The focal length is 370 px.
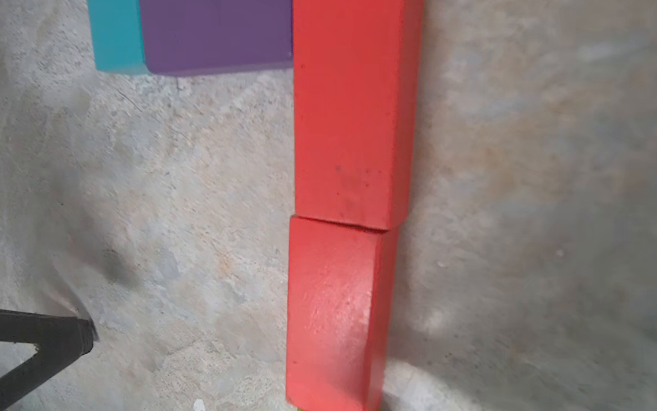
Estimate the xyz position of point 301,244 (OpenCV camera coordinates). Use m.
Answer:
(-0.008, 0.011, 0.108)

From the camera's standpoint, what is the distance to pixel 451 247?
0.103m

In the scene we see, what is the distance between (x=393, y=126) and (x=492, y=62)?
2.9 centimetres

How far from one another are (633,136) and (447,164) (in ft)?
0.129

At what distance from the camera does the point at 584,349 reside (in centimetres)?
9.0

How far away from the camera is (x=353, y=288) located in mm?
102

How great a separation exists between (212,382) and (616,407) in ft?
0.496

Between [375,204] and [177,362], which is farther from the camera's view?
[177,362]

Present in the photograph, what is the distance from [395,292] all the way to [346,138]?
47 mm

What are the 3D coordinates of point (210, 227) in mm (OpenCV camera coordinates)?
(-48, 9, 152)

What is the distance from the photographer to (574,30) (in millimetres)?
84

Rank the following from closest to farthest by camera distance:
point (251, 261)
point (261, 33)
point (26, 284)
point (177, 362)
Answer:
point (261, 33), point (251, 261), point (177, 362), point (26, 284)

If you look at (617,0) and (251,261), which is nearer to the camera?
(617,0)

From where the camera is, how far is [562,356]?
0.093 meters

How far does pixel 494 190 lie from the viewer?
0.316 feet

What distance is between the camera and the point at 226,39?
11.1cm

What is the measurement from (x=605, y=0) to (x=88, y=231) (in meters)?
0.226

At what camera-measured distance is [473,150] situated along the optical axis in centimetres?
9.8

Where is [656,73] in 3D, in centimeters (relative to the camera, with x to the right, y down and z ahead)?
(6.6, -2.5, 7.7)

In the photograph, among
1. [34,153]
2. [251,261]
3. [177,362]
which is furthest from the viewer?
[34,153]

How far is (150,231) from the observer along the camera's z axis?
0.173m

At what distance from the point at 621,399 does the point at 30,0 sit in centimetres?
27.3

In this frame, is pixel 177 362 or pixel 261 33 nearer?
pixel 261 33
